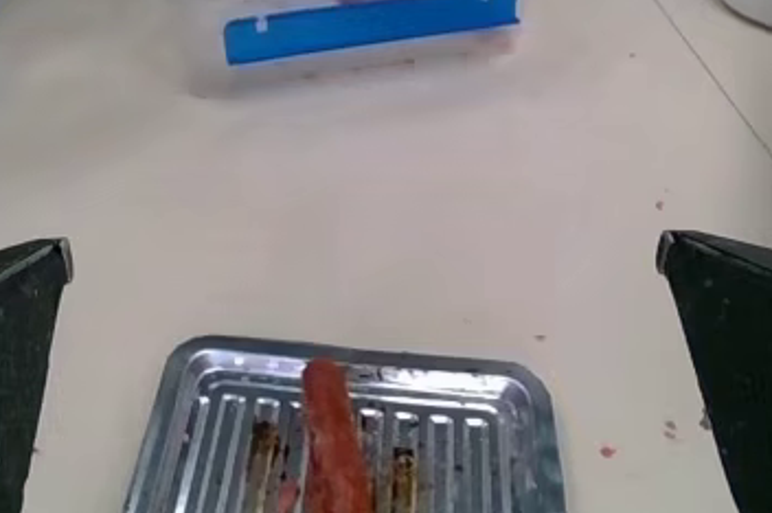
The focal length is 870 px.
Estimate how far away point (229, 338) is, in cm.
32.0
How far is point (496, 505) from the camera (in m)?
0.285
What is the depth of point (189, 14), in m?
0.406
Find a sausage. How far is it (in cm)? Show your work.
Location: (336, 487)
Endpoints: (307, 509), (371, 495)
Span in pixels = √((371 − 307)² + (509 − 495)²) = 66 px
Physical span ≈ 2.1 cm
Distance = focal length × physical span ÷ span in pixels = 870 × 2.1 ÷ 66 = 27.7 cm
